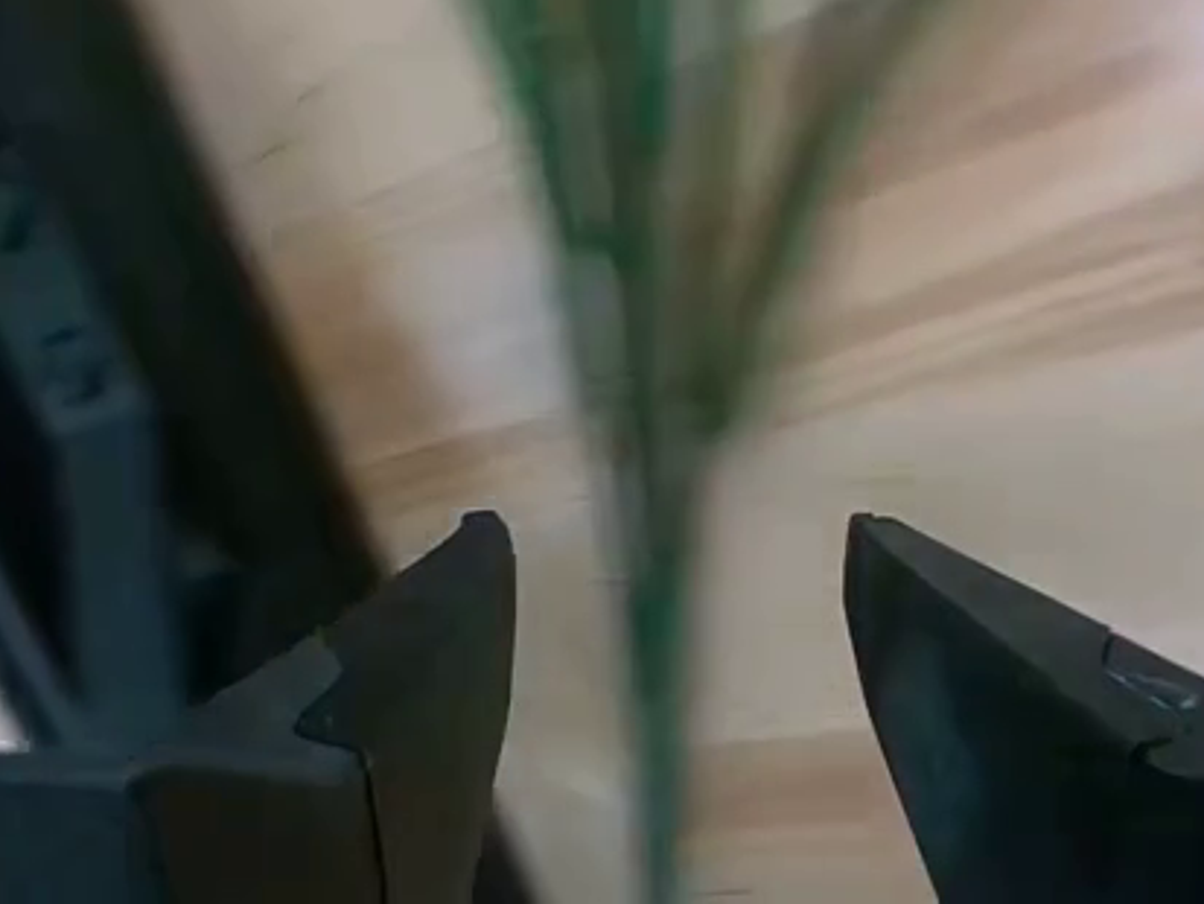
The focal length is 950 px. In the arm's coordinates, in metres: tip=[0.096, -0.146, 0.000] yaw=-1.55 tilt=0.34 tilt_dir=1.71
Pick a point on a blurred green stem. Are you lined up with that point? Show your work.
Blurred green stem: pixel (648, 380)
Where the gripper would land: (709, 500)
Offset right in the image ≈ -0.009 m
Offset up in the image ≈ 0.016 m
Image right, in the arm's axes = (cos(yaw), sin(yaw)) = (cos(-1.55), sin(-1.55)) = (0.021, -1.000)
Image up, in the arm's axes = (-sin(yaw), cos(yaw)) = (1.000, 0.021)
Move = offset right * image right + offset up * image up = -0.009 * (0.021, -1.000) + 0.016 * (1.000, 0.021) = (0.016, 0.009) m
Goal = tip + move = (0.096, -0.146) + (0.016, 0.009) = (0.112, -0.137) m
Length of the move = sqrt(0.016^2 + 0.009^2) = 0.018 m
Lined up (within 0.02 m)? 0.018 < 0.02, so yes
